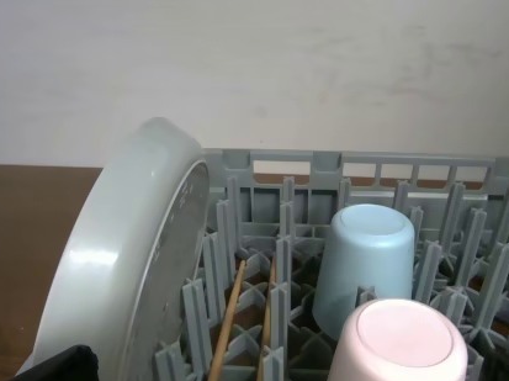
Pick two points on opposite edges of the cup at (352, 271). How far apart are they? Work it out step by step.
Physical size ≈ 6.5 cm
Edge pixels: (320, 265), (411, 283)
Size in the image = √((411 - 320)² + (283 - 265)²) = 93 px
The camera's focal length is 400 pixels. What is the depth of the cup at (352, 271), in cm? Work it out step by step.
Distance = focal length × physical size / size in the image = 400 × 6.5 / 93 = 28.0 cm
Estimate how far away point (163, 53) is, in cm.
55.3
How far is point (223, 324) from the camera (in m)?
0.311
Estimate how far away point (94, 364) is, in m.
0.095
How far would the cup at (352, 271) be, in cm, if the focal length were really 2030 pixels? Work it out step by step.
Distance = focal length × physical size / size in the image = 2030 × 6.5 / 93 = 141.9 cm
